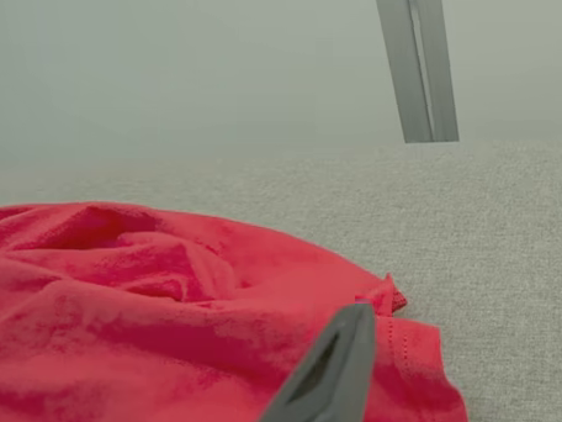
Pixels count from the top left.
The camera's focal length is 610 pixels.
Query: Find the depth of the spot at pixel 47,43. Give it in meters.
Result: 0.982
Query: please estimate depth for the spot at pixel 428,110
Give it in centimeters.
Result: 79.9
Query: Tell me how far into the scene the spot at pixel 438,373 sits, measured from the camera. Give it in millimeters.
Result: 205
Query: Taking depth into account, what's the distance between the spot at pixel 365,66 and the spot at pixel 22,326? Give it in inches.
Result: 23.4
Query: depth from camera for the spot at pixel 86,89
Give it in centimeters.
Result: 99.9
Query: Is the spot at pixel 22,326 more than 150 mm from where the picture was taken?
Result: yep
